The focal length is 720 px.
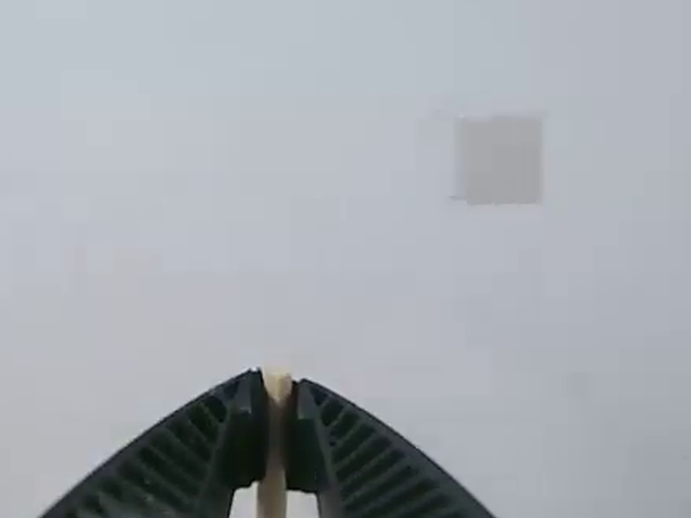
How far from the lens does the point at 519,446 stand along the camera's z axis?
1.844 feet

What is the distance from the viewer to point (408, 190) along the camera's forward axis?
511mm

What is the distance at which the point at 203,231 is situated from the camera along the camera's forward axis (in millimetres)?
537

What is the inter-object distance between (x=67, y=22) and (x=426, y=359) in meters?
0.361

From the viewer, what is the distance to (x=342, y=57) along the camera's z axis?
489 mm

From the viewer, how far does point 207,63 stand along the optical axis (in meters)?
0.500

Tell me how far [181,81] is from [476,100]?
0.682ft

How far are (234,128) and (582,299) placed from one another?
276 mm

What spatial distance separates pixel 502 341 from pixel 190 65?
0.992ft

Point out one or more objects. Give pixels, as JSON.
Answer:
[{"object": "chopstick", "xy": [271, 515]}]

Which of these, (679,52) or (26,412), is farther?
(26,412)

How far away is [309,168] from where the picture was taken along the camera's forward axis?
20.22 inches

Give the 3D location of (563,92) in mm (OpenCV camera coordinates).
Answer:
(144, -110, 480)

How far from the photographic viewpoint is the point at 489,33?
475 millimetres

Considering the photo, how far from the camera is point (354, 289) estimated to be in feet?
1.766

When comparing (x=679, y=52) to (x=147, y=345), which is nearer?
(x=679, y=52)

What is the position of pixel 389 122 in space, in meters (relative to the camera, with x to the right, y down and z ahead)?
(0.031, -0.095, 0.498)
